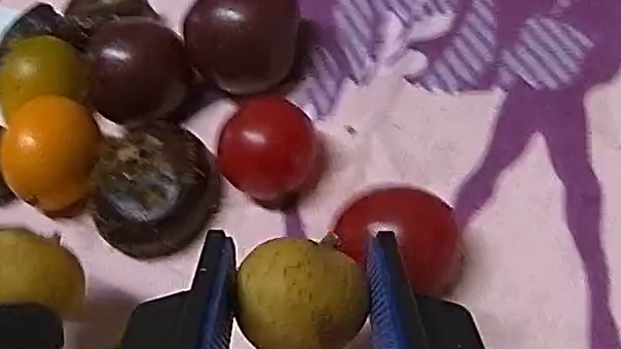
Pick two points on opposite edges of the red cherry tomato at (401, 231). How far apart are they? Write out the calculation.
True span ≈ 2.9 cm
Opposite edges: (347, 204), (455, 258)
Span in the image = √((455 - 347)² + (258 - 204)²) = 121 px
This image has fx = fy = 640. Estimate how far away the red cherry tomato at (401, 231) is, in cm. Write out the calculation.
Depth = focal length · true span / span in the image = 640 · 2.9 / 121 = 15.3 cm
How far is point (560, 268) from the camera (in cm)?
14.4
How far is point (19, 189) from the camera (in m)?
0.195
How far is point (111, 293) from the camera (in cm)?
18.1
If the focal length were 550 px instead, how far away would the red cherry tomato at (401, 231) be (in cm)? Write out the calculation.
Depth = focal length · true span / span in the image = 550 · 2.9 / 121 = 13.2 cm
